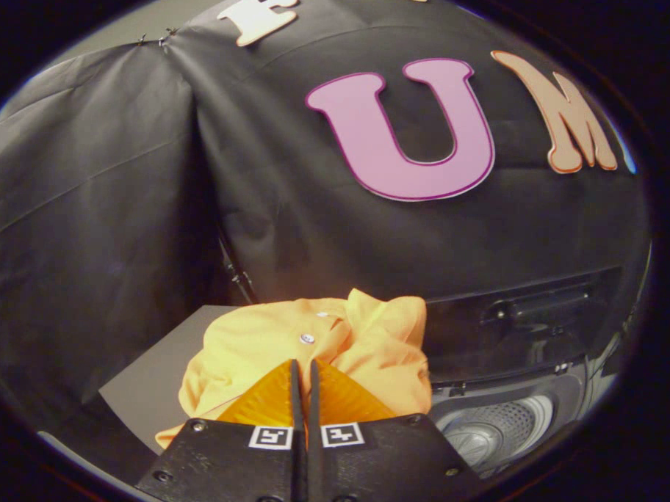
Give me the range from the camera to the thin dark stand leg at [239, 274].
Looks like 550 millimeters.
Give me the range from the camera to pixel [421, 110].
Looks like 294 millimeters.
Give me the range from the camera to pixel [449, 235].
Looks like 372 millimeters.
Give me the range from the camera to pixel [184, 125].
Looks like 409 millimeters.
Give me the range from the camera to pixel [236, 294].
Looks like 562 millimeters.
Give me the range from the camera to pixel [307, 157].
Looks like 384 millimeters.
